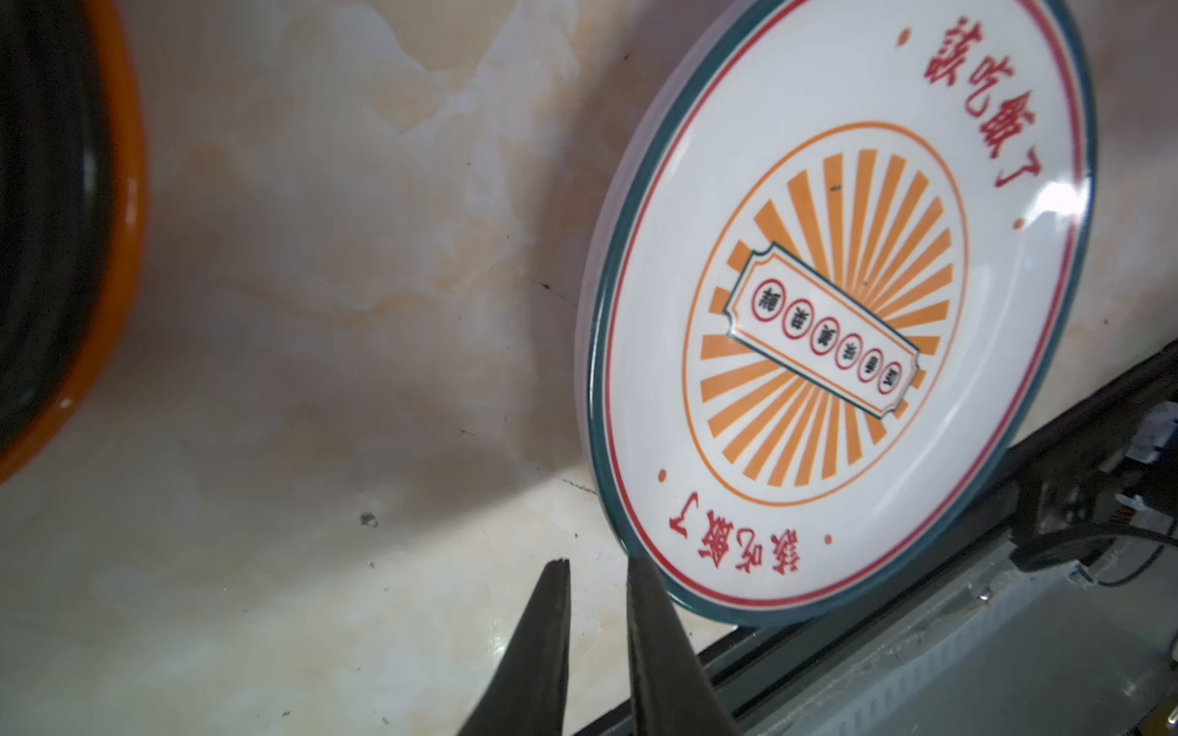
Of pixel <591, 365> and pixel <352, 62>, pixel <591, 365> is higher.
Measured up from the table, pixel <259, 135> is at 0 inches.
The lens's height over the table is 4 inches.
